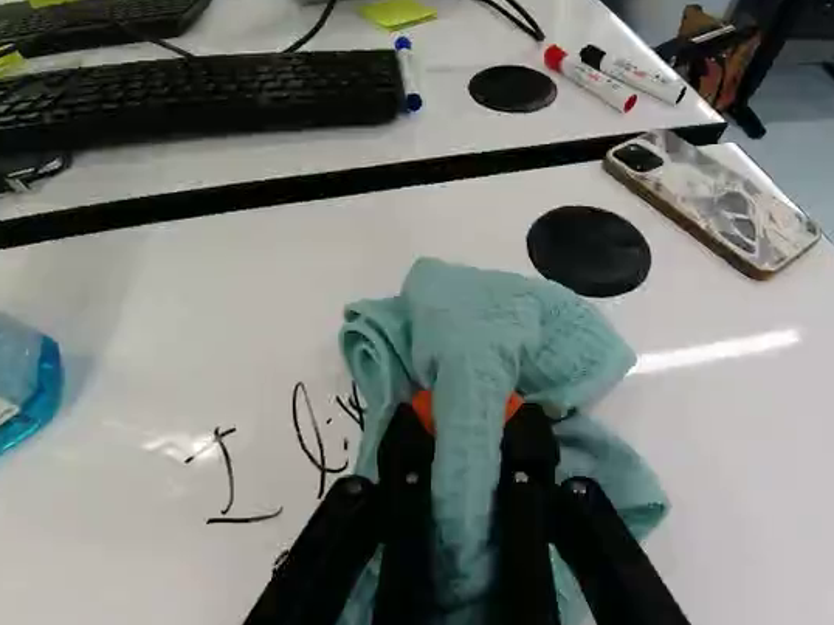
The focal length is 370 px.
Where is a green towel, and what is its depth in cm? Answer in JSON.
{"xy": [490, 332], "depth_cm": 14.9}
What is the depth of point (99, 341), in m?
0.225
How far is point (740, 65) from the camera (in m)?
1.618
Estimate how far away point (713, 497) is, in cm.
18.7
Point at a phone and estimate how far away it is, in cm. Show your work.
Pixel: (712, 200)
Edges: (634, 138), (795, 256)
Span in pixels = √((795 − 634)² + (256 − 138)²) = 200 px
Real span ≈ 15.8 cm
Depth = focal length × real span ÷ span in pixels = 370 × 15.8 ÷ 200 = 29.2 cm
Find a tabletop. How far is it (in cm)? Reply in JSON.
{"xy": [95, 596], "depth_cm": 15.8}
